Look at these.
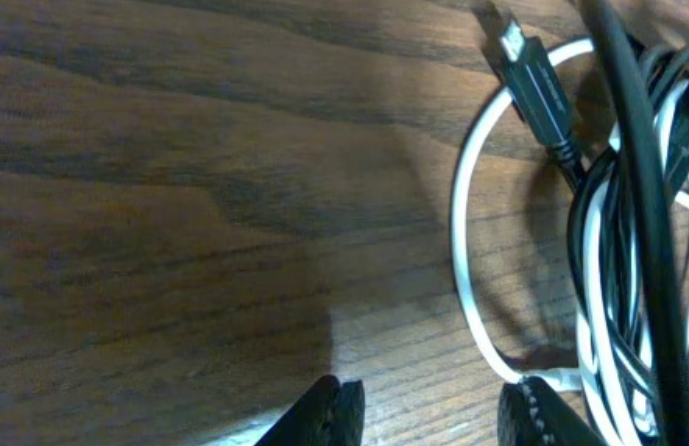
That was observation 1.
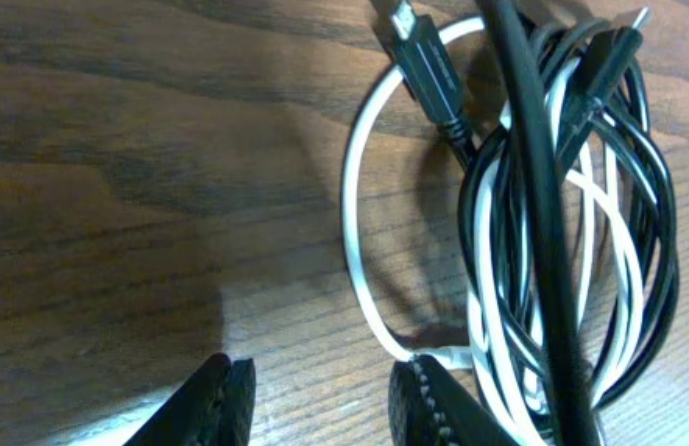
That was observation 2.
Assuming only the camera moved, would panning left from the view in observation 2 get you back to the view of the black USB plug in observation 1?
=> yes
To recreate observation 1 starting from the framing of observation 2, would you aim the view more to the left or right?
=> left
